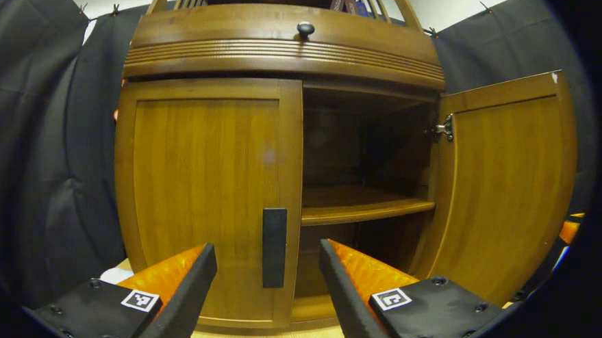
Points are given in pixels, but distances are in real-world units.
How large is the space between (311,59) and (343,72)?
0.163 ft

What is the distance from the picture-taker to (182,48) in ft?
0.76

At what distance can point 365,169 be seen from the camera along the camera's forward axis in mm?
642

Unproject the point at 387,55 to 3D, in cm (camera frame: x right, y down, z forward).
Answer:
(15.4, -20.4, 29.6)

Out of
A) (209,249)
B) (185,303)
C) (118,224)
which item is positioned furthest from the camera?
(118,224)

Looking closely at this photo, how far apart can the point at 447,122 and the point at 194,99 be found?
40.6 cm

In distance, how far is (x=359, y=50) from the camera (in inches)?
11.23

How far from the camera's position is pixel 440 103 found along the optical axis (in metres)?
0.33

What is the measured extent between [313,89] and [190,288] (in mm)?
309

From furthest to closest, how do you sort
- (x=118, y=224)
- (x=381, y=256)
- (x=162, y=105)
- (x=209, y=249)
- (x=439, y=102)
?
(x=118, y=224) → (x=381, y=256) → (x=439, y=102) → (x=162, y=105) → (x=209, y=249)

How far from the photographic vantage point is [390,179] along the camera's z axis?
0.52 metres

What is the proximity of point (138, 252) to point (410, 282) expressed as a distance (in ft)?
1.18

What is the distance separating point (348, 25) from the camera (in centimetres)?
28.1

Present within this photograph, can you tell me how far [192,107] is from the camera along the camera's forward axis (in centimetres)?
25.4

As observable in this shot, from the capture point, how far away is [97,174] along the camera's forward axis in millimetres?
634

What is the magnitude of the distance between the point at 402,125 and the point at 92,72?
4.032 ft

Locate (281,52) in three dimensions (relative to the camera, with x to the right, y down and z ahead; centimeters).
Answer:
(-2.1, -18.2, 26.2)

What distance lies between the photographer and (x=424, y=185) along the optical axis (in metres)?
0.39

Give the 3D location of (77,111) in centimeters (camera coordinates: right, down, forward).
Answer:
(-93.8, -24.7, 52.7)

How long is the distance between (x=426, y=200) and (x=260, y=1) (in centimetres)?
89.1

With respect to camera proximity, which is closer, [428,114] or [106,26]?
[428,114]

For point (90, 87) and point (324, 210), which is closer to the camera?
point (324, 210)

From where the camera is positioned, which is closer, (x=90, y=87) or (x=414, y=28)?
(x=414, y=28)
